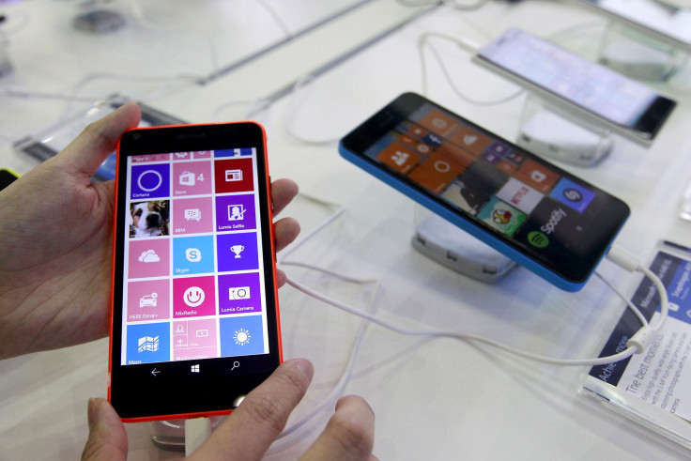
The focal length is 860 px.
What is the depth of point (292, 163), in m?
0.506
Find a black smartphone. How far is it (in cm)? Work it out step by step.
Location: (192, 271)
Edges: (184, 415), (201, 125)
Apparent span = sqrt((201 - 184)^2 + (415 - 125)^2) = 290 px
True span ≈ 12.9 cm
Distance from the camera = focal length * true span / apparent span = 860 * 12.9 / 290 = 38.3 cm
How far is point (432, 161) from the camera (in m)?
0.432
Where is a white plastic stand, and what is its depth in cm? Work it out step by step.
Location: (457, 248)
Edges: (414, 223), (505, 275)
Apparent span = sqrt((505 - 414)^2 + (275 - 223)^2) = 105 px
True span ≈ 5.3 cm
Distance from the camera = focal length * true span / apparent span = 860 * 5.3 / 105 = 43.4 cm
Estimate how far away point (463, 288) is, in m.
0.429
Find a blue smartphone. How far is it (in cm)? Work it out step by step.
Location: (488, 189)
Edges: (361, 124), (606, 251)
Apparent span = sqrt((606 - 361)^2 + (251 - 124)^2) = 276 px
True span ≈ 13.7 cm
Distance from the camera = focal length * true span / apparent span = 860 * 13.7 / 276 = 42.7 cm
